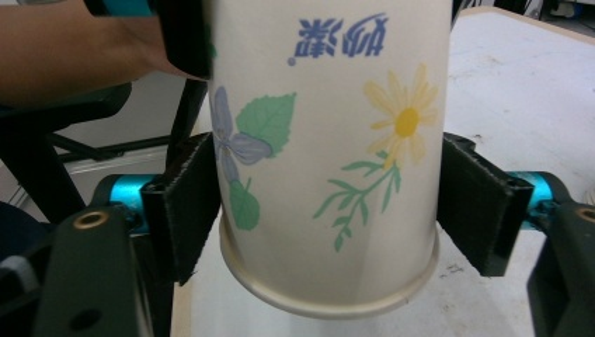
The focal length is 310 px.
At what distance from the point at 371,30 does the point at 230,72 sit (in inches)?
1.30

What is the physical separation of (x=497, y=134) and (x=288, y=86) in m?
0.281

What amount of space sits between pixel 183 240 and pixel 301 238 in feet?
0.107

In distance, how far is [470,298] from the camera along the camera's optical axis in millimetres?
172

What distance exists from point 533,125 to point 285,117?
30.8cm

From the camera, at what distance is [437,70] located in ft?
0.241

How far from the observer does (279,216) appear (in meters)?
0.081

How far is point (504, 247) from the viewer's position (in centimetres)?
7.9

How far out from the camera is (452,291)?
176mm

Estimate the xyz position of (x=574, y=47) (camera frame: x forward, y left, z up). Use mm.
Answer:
(385, -354, 155)

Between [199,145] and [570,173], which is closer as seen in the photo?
[199,145]

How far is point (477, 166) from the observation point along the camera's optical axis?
0.086 m

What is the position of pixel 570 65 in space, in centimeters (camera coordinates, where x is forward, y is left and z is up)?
(35.4, -32.0, 12.1)

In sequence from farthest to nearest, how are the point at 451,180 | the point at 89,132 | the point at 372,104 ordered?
the point at 89,132 → the point at 451,180 → the point at 372,104

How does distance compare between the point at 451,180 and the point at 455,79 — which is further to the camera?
the point at 455,79

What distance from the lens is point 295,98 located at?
0.069 metres

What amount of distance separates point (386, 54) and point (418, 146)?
2.6 centimetres

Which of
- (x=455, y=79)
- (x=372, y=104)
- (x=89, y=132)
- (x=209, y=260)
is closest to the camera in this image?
(x=372, y=104)

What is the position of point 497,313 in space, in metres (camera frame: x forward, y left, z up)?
(0.164, -0.109, -0.079)

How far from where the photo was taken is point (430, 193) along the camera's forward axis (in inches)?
3.47

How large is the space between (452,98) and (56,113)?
0.444 meters

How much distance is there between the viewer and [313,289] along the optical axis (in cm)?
8.6

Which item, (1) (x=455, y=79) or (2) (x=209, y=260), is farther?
(1) (x=455, y=79)
